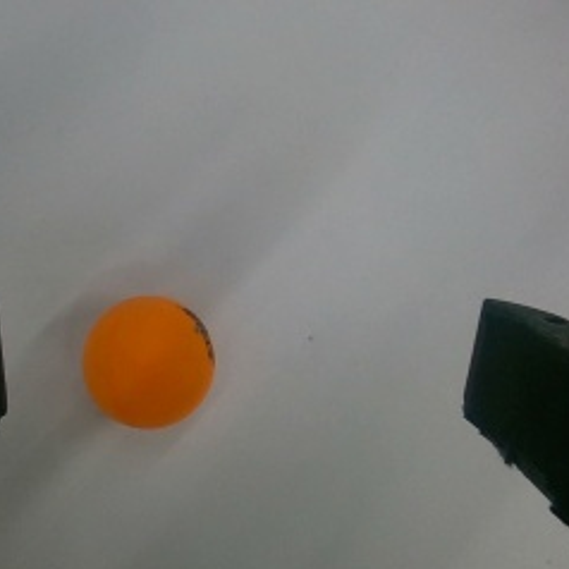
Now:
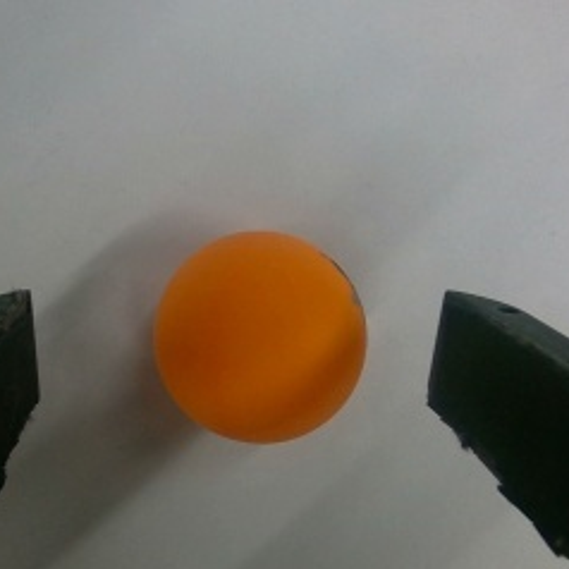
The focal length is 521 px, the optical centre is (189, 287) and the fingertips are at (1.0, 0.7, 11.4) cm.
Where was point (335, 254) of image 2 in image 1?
[191, 304]
